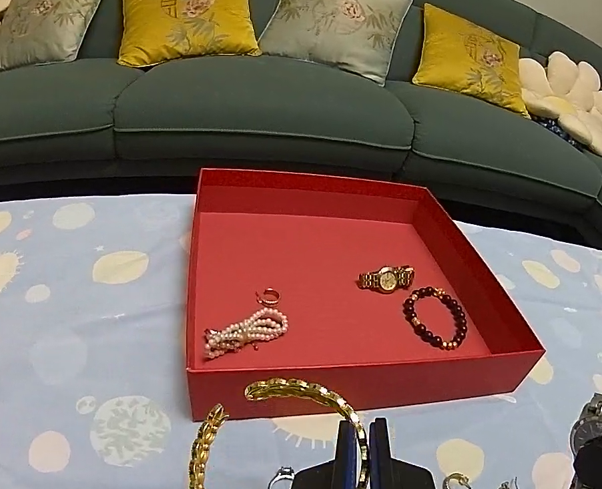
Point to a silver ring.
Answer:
(281, 483)

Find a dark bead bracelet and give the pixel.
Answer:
[436, 318]

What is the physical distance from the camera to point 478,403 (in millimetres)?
262

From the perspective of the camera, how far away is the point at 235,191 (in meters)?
0.40

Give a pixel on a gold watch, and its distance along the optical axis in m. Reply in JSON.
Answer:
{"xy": [386, 279], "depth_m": 0.350}

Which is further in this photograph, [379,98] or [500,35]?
[500,35]

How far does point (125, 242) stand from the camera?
1.183 feet

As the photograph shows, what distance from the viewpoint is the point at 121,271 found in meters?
0.33

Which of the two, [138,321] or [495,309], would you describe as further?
[495,309]

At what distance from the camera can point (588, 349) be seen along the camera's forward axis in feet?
1.09

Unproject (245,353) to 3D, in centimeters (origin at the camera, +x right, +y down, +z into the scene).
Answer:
(-3.9, 7.3, 27.2)

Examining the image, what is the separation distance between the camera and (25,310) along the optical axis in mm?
275

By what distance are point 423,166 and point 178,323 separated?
2.777 ft

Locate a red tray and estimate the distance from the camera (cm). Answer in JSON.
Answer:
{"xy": [351, 381], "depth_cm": 22.4}

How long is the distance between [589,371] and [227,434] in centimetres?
32.6

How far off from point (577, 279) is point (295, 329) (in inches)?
15.06

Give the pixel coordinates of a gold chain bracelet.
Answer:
[291, 391]

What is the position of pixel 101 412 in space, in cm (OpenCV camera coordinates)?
(-12.7, 9.4, 21.8)

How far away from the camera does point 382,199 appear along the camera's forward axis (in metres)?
0.44

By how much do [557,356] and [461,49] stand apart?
4.068 feet

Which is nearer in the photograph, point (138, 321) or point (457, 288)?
point (138, 321)

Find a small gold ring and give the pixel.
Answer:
[269,296]

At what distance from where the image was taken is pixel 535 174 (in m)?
1.02
